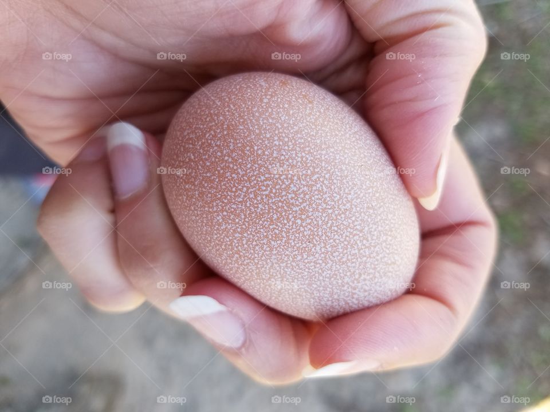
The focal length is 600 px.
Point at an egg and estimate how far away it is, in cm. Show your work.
Location: (290, 195)
Edge pixels: (184, 105), (400, 293)
Size in the image = sqrt((400 - 184)^2 + (293 - 105)^2) = 286 px
Physical size ≈ 5.4 cm
Depth = focal length * physical size / size in the image = 600 * 5.4 / 286 = 11.3 cm
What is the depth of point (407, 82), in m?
0.122
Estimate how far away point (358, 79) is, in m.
0.140
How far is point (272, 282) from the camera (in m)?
0.115
